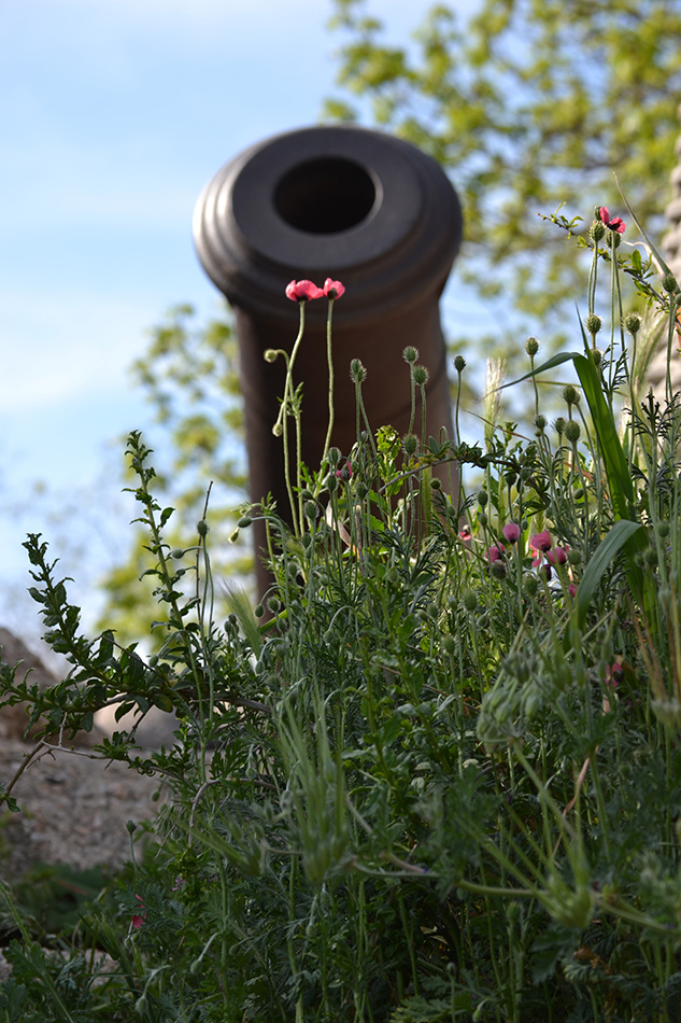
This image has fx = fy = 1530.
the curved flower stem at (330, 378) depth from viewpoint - 1.2 m
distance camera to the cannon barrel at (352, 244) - 2.2 m
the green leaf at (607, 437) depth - 1.1 m
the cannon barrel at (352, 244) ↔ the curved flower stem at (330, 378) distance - 1.0 m
